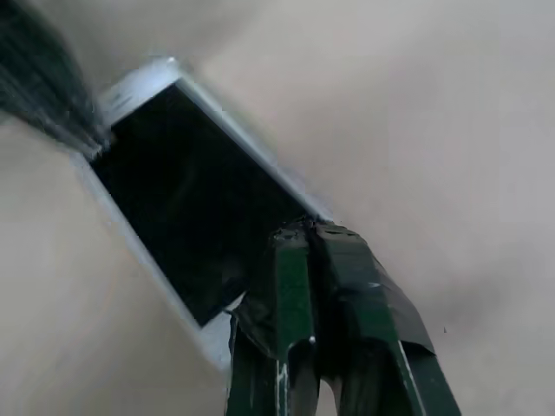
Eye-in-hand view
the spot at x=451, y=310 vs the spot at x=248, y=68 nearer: The spot at x=451, y=310
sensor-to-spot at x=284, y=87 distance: 13.0cm
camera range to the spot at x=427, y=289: 9.9cm
